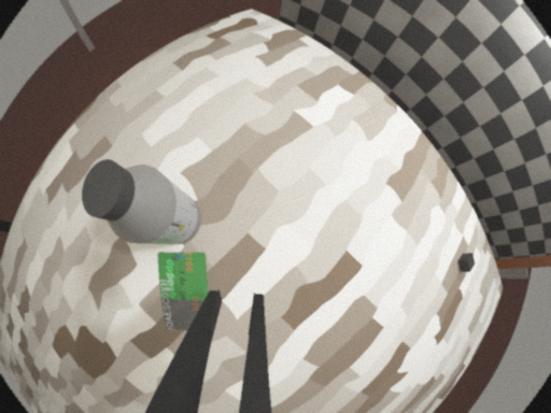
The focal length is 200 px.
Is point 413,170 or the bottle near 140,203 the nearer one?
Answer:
the bottle near 140,203
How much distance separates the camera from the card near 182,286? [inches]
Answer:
7.0 inches
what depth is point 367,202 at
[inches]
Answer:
8.6 inches
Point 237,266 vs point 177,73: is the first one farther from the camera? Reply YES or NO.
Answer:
NO
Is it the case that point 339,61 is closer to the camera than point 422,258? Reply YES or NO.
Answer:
NO
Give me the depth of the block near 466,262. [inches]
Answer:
8.1 inches
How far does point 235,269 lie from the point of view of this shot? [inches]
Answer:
7.4 inches
